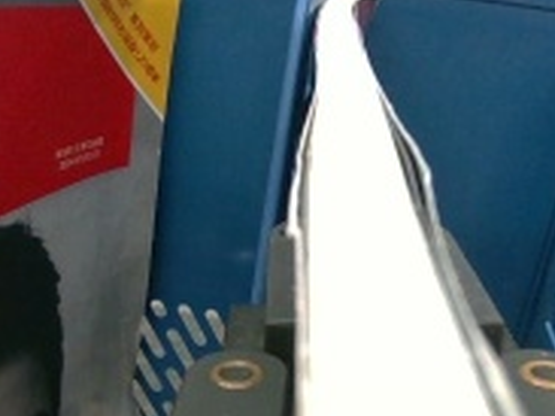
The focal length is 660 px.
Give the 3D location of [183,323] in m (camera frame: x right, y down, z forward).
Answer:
(-0.036, 0.044, 0.252)

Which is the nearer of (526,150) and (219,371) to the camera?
(219,371)

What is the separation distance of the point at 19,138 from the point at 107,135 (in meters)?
0.036

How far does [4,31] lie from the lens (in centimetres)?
15.0

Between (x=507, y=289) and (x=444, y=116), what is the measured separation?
0.066 meters

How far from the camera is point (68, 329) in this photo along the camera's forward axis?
0.660ft

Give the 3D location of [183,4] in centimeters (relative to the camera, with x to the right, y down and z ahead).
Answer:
(-2.8, -6.1, 20.2)

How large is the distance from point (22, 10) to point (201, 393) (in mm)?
118

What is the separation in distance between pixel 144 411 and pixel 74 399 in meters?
0.064

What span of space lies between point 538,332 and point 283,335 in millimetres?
160

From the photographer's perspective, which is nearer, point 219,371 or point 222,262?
point 219,371

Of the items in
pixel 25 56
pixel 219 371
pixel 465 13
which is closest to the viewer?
pixel 219 371

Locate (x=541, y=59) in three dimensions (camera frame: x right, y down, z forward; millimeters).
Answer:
(78, -44, 194)

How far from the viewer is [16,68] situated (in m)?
0.156

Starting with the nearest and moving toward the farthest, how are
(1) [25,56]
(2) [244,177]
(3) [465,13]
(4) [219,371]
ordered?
(4) [219,371] < (1) [25,56] < (3) [465,13] < (2) [244,177]

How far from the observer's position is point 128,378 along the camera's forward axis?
248 mm

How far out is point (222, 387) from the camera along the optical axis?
69mm

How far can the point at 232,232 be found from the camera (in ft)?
0.758

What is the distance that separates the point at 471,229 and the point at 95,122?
0.124 meters

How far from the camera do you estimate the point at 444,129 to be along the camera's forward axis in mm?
207

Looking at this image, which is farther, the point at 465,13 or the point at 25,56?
the point at 465,13

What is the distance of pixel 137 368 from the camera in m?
0.266

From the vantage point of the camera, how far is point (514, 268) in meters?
0.221
